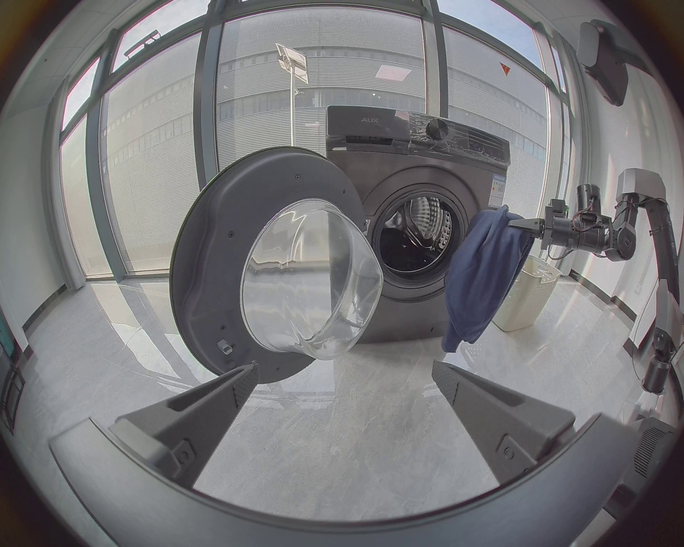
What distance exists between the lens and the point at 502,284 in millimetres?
320

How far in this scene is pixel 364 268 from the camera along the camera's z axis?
1.287 ft

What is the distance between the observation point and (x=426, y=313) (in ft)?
2.26

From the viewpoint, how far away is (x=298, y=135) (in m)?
1.01

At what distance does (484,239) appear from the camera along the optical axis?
0.34m

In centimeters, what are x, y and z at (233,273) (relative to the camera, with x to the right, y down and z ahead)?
(-13.4, 0.0, 21.1)

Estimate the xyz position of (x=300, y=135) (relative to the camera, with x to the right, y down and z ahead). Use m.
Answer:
(-0.268, -0.892, 1.012)

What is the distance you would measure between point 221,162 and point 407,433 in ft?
5.63

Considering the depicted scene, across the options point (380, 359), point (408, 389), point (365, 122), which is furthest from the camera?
point (380, 359)

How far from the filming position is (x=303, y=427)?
46.4cm

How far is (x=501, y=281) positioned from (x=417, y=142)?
0.39 m

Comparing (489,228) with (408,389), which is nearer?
(489,228)

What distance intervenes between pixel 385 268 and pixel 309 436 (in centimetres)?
58.0

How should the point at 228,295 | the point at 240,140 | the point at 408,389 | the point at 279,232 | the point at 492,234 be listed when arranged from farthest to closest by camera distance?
the point at 240,140 > the point at 408,389 > the point at 492,234 > the point at 279,232 > the point at 228,295

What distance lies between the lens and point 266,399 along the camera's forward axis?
536mm

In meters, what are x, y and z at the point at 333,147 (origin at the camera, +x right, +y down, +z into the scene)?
(-0.020, -0.317, 0.412)

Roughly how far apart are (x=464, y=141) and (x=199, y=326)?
70.9 cm

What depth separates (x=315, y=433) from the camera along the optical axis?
449 millimetres

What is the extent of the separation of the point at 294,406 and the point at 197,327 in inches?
20.10

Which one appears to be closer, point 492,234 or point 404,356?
point 492,234

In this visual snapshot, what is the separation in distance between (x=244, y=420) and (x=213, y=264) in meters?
0.59

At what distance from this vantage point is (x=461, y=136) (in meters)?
0.39

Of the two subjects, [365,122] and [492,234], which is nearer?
[492,234]
